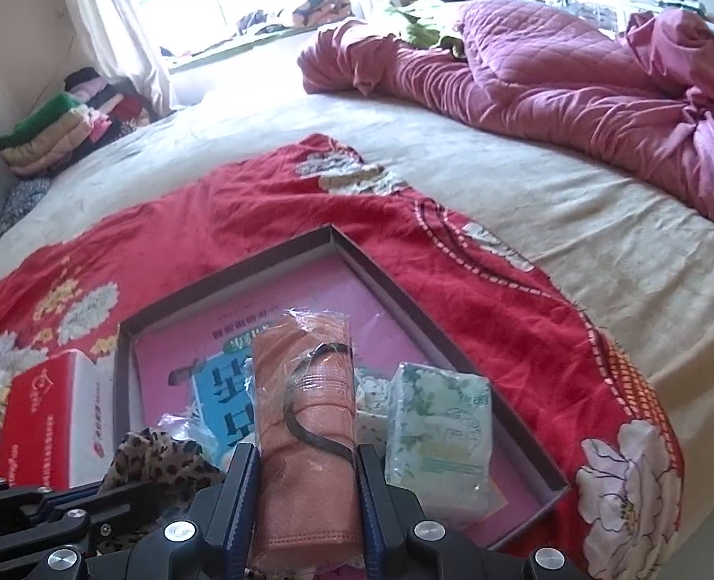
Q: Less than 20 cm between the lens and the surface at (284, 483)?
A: Yes.
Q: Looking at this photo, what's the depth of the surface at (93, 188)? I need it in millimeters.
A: 930 mm.
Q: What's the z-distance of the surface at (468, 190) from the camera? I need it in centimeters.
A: 46.1 cm.
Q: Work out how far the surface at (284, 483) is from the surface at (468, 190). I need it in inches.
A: 17.0 in.
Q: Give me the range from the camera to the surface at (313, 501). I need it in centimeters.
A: 9.3 cm.
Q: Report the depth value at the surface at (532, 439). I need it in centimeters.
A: 18.0 cm.
